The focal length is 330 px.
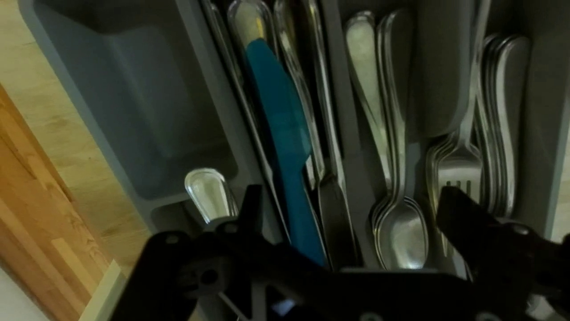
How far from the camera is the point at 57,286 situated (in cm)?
151.6

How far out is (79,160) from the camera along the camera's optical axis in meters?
0.223

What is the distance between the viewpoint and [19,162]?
3.936ft

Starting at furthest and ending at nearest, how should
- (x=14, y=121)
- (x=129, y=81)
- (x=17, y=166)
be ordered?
(x=17, y=166)
(x=14, y=121)
(x=129, y=81)

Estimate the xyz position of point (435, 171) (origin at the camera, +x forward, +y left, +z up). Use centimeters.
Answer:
(22.5, -10.2, -0.7)

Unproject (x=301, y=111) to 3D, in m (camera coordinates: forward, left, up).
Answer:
(0.190, -0.008, 0.029)

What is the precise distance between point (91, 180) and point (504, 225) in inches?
9.57

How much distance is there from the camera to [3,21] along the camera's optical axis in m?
0.182

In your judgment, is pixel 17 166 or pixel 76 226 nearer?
pixel 17 166

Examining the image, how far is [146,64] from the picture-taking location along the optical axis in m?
0.192

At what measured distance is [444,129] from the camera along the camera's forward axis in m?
0.199

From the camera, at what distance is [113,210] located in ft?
0.790

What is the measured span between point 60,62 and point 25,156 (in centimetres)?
134.2

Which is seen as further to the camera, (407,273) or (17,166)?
(17,166)

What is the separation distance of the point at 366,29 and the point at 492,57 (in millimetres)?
75

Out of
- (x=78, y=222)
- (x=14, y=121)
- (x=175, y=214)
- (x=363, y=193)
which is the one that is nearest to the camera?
(x=175, y=214)

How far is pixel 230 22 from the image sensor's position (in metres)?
0.164

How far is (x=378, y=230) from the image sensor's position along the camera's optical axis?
23.7 centimetres

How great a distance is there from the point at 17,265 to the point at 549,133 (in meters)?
1.903

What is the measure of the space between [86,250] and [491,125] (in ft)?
5.318

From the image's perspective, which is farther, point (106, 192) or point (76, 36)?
point (106, 192)

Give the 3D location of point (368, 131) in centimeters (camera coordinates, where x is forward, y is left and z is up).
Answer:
(22.0, -5.5, 2.0)

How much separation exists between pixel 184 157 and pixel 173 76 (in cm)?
5.3
